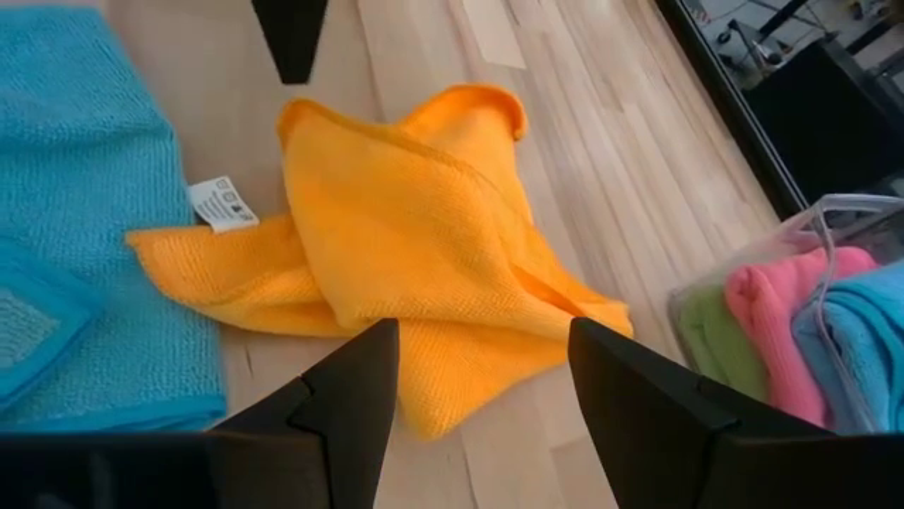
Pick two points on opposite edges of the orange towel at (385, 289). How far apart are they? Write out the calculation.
Actual span ≈ 15.5 cm
Opposite edges: (288, 105), (457, 424)
Apparent span = √((457 - 288)² + (424 - 105)²) = 361 px
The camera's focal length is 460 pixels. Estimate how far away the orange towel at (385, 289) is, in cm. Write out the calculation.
Distance = focal length × actual span / apparent span = 460 × 15.5 / 361 = 19.8 cm
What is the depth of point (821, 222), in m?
0.264
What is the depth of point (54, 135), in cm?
17.2
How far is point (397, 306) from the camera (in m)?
0.169
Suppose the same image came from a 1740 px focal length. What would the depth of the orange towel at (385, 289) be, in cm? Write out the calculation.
Distance = focal length × actual span / apparent span = 1740 × 15.5 / 361 = 74.7 cm
